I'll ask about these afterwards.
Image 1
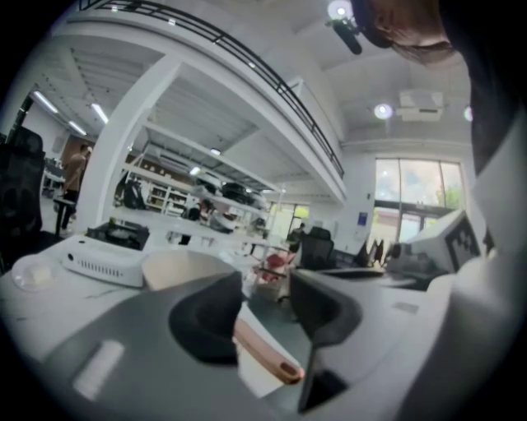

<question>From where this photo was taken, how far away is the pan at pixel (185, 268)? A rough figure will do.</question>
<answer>Close to 0.4 metres.</answer>
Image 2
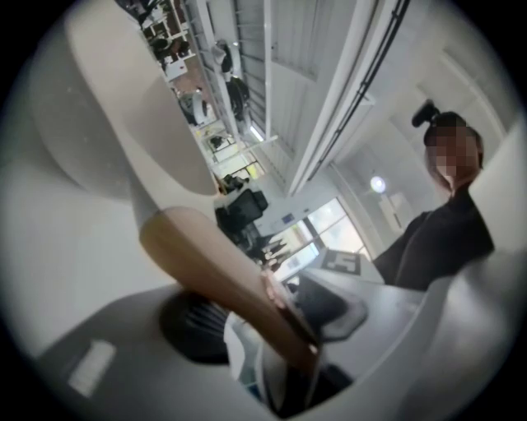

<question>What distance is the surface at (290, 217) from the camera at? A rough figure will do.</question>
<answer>4.6 metres or so.</answer>
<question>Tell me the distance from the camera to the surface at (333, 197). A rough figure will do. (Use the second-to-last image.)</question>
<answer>That's 3.6 metres.</answer>
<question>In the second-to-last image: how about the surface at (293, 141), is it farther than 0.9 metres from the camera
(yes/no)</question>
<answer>Yes.</answer>
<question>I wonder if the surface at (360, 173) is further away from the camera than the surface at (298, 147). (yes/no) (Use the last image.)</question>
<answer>Yes.</answer>
